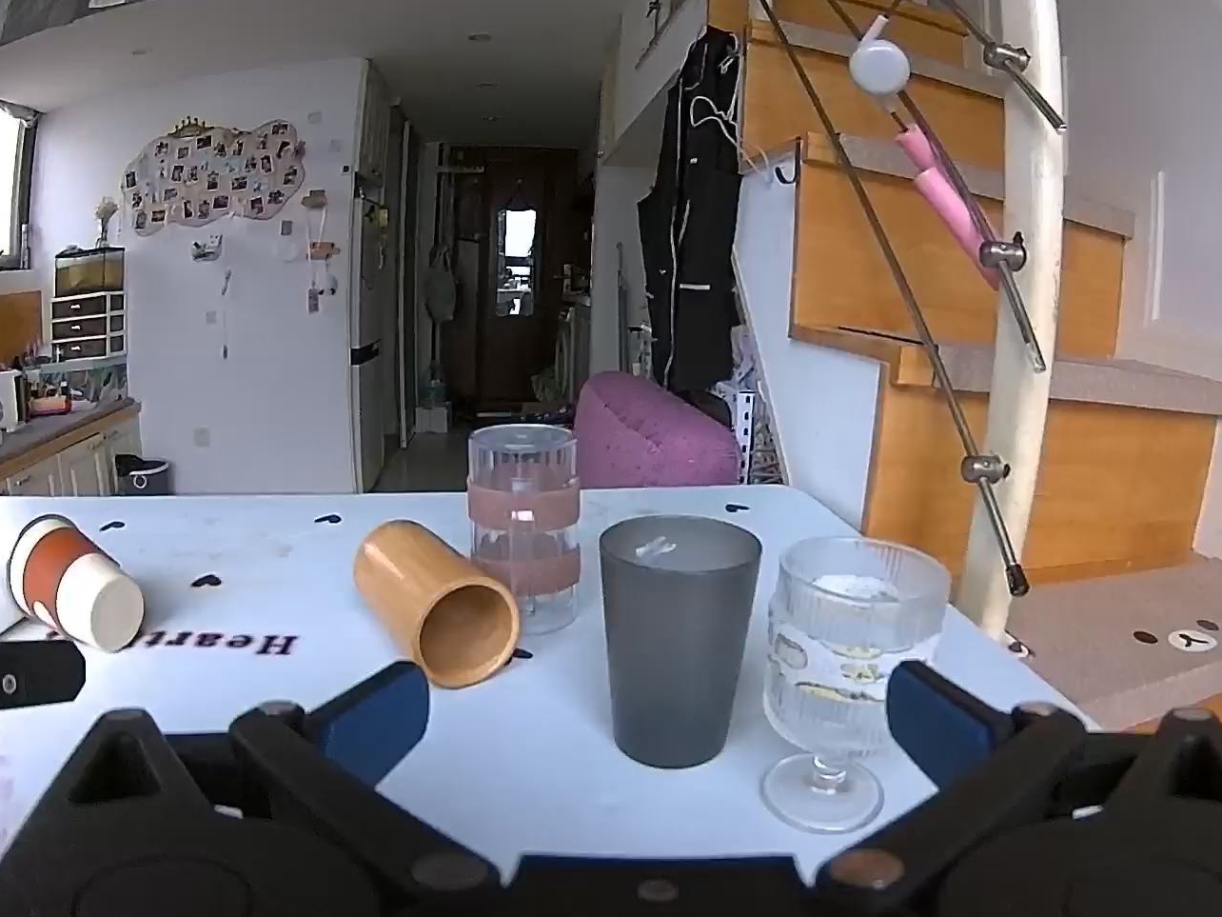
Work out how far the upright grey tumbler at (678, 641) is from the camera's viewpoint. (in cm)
The z-distance from the camera to the upright grey tumbler at (678, 641) is 31 cm.

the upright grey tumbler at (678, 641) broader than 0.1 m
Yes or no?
No

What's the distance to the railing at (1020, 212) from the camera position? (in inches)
From where the picture was taken, the railing at (1020, 212) is about 18 in away.

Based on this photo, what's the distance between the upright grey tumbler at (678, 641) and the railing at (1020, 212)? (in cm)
distance from the upright grey tumbler at (678, 641) to the railing at (1020, 212) is roughly 42 cm

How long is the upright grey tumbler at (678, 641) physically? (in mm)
Taking its longest dimension, the upright grey tumbler at (678, 641) measures about 127 mm.

